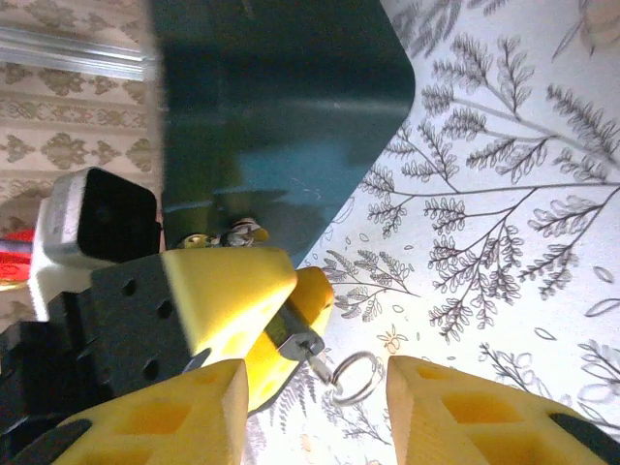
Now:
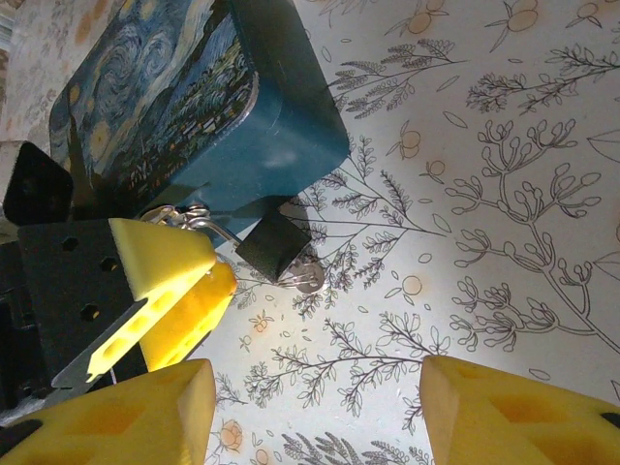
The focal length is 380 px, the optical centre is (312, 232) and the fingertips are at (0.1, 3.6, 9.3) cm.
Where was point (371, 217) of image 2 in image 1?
[539, 175]
